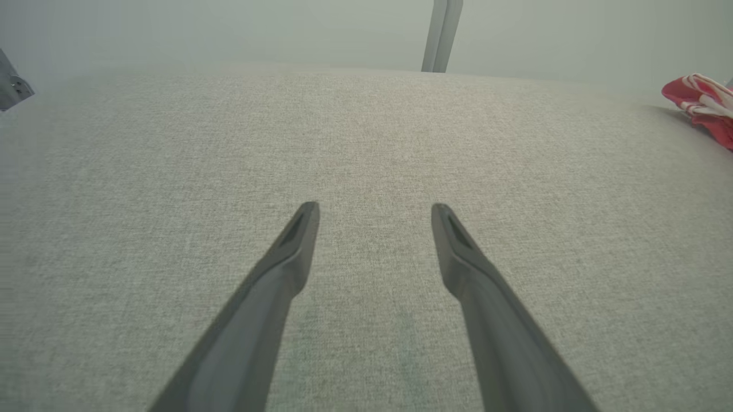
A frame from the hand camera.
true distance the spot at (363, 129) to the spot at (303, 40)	20.1 inches.
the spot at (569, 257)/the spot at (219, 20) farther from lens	The spot at (219, 20).
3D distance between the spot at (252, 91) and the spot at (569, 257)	12.6 inches.
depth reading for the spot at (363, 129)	10.0 inches.
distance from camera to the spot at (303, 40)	25.2 inches.
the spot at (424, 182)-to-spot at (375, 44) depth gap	17.9 inches.
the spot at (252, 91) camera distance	11.7 inches.
